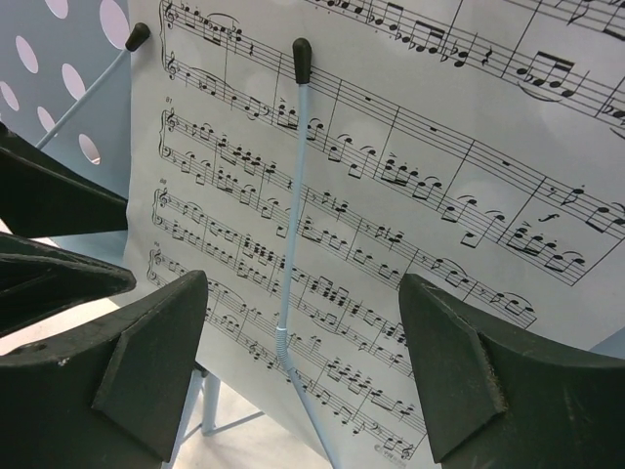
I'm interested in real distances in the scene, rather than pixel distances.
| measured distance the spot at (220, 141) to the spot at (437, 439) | 13.6cm |
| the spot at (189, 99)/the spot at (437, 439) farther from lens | the spot at (189, 99) |
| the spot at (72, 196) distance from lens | 20.6cm |
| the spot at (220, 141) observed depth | 16.5cm |
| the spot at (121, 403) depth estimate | 8.0cm |
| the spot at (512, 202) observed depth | 11.2cm |
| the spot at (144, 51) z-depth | 16.7cm |
